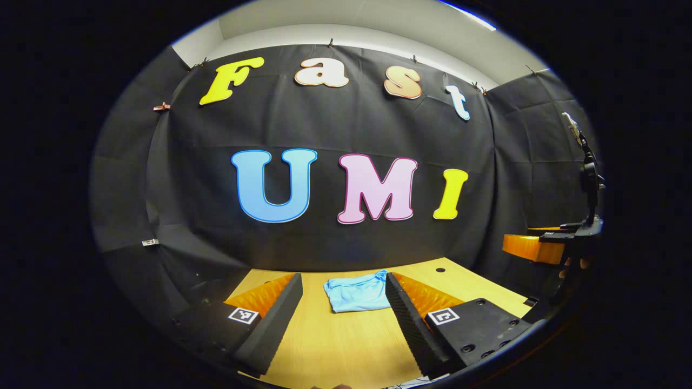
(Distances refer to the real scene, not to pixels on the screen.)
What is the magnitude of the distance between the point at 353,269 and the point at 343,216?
333mm

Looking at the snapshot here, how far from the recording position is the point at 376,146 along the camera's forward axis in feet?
2.225

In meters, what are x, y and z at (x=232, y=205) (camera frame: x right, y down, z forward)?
(-0.463, 0.030, 0.584)

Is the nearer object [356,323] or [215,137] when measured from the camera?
[356,323]

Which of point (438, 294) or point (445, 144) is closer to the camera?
point (438, 294)

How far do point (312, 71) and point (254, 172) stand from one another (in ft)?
1.906

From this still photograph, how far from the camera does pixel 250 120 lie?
0.550 metres

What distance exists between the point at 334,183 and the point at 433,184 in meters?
0.464

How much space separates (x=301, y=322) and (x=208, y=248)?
1.805ft

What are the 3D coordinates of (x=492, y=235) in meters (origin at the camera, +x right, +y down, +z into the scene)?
(0.903, 0.261, 0.797)

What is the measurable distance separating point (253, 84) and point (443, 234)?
1268 millimetres

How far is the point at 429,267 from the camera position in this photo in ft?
2.591

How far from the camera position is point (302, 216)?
65.5 centimetres

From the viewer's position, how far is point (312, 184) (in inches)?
25.33

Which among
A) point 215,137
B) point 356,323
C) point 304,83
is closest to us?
point 356,323

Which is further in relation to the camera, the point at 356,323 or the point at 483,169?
the point at 483,169

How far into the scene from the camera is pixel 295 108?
0.589 m

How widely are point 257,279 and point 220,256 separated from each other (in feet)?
0.690

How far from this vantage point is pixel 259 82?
1.719ft

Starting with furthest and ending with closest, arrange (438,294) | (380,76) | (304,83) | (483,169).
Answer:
(483,169) > (380,76) > (304,83) > (438,294)

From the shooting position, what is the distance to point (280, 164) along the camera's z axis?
605 millimetres

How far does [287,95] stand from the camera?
57.1cm

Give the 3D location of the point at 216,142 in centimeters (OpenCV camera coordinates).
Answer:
(-54.6, -26.1, 52.7)
